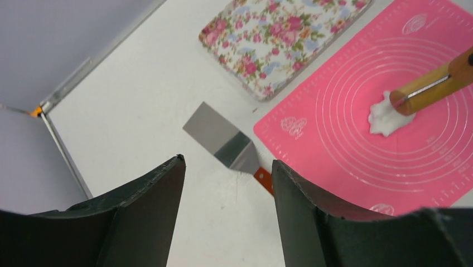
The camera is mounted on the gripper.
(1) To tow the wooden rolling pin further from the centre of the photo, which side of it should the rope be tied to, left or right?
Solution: right
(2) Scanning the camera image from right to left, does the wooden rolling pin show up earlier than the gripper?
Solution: yes
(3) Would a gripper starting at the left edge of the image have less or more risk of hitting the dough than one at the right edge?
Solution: less
